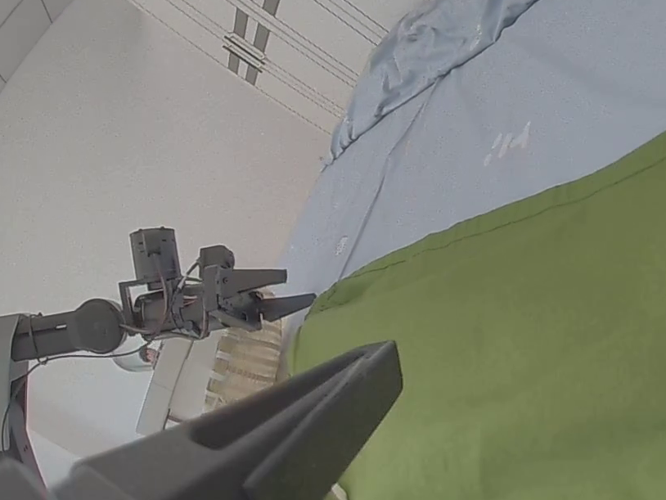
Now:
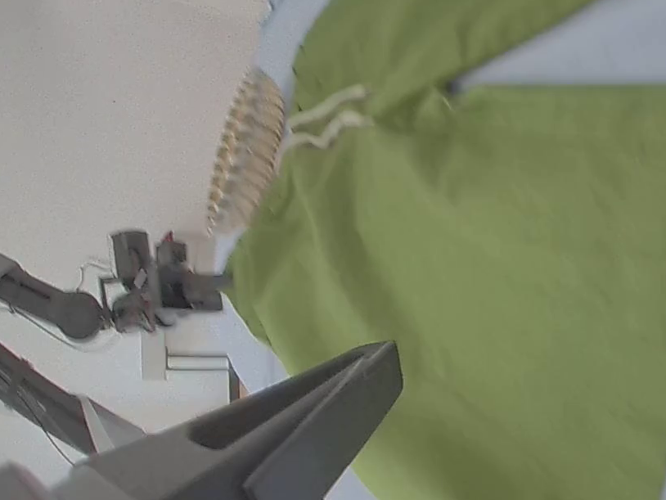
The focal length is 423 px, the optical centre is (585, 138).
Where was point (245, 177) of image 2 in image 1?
hidden
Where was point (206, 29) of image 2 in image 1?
[285, 127]
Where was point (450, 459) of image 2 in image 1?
out of view
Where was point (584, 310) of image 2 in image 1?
out of view
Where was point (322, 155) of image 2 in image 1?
out of view
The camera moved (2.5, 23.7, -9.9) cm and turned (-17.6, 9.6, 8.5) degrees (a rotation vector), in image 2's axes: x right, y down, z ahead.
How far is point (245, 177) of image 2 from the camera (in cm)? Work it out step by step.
In image 1: hidden, so can't triangulate
Estimated depth: about 47.6 cm
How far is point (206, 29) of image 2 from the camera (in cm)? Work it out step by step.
In image 1: (285, 127)
Lens distortion: too large to triangulate
Estimated depth: about 188.8 cm
